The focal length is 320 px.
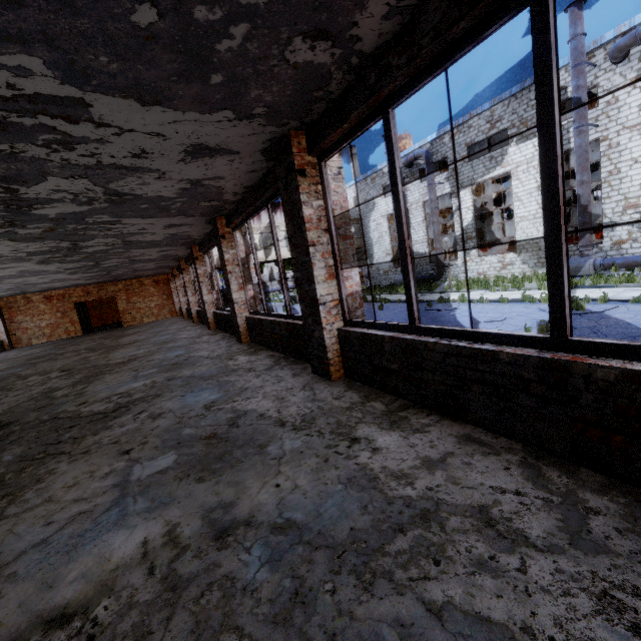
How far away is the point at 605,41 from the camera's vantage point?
15.1 m

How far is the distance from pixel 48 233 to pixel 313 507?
7.92 m

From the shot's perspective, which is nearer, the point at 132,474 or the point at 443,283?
the point at 132,474

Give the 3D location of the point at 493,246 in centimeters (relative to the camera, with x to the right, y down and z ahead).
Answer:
(1370, -584, 2541)

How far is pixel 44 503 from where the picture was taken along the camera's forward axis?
2.64 meters

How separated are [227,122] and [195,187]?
224 cm

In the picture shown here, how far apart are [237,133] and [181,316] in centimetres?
2093

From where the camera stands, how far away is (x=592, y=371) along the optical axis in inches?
73.4

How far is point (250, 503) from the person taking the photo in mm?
2215

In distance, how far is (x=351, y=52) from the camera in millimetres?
2650

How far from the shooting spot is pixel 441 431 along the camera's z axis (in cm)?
270

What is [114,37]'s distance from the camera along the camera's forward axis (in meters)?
2.11

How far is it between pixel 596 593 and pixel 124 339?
16.4 metres

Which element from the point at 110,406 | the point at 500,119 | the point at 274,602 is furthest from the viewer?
the point at 500,119

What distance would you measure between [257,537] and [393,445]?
1229 mm

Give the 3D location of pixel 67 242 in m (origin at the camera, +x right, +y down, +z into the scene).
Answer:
(-6.20, -1.90, 7.86)

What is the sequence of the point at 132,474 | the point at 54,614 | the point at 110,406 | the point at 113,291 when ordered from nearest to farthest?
the point at 54,614 → the point at 132,474 → the point at 110,406 → the point at 113,291

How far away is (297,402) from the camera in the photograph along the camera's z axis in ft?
12.6

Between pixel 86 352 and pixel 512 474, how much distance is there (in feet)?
46.5

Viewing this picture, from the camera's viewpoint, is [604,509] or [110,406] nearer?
[604,509]

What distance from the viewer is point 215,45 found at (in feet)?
7.62

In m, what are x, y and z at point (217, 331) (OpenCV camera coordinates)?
(-3.74, 0.38, 11.66)

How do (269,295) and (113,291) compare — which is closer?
(113,291)
